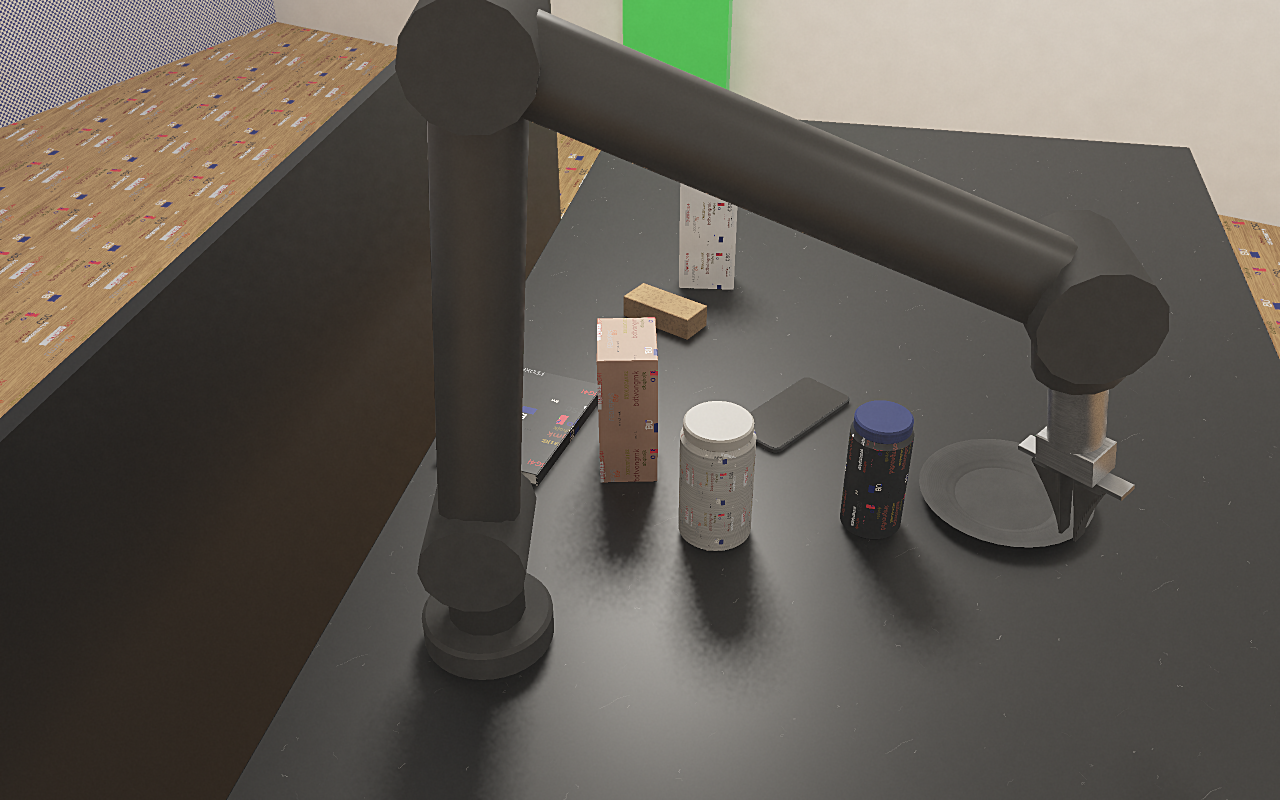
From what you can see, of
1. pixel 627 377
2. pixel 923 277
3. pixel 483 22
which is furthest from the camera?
pixel 627 377

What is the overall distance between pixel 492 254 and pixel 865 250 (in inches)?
10.98

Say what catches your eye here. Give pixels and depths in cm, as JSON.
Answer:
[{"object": "box", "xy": [706, 241], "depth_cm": 169.3}, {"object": "jar", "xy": [716, 475], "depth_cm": 120.9}]

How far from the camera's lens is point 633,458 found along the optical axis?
135.3 cm

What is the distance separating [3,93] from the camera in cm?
406.7

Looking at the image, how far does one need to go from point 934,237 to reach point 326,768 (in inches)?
26.96

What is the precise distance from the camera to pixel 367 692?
44.04 inches

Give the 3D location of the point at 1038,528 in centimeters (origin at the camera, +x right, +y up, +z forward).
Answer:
(43.3, -14.0, 129.3)

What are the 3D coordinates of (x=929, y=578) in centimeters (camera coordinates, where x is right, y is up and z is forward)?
(30.1, -18.6, 124.0)

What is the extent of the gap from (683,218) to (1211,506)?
77.0 cm

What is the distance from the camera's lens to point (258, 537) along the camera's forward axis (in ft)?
4.38

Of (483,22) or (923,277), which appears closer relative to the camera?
(483,22)

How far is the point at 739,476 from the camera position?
1.22m

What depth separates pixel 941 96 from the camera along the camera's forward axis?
12.275ft

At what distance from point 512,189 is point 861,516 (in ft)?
1.91

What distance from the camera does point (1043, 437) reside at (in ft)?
3.37

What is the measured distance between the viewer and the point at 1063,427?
3.239ft
